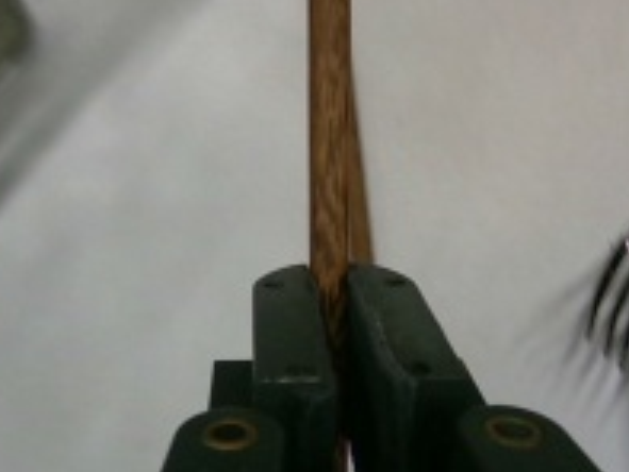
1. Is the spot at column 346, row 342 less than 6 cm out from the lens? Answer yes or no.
no
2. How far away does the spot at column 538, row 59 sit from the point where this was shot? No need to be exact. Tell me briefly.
It's about 22 cm away.
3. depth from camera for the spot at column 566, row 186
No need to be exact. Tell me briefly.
Somewhere near 21 cm.
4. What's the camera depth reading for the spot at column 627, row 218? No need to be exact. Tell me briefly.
Around 21 cm.
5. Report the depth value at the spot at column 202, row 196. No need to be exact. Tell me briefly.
I'd say 19 cm.
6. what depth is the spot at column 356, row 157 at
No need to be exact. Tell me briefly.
About 20 cm.
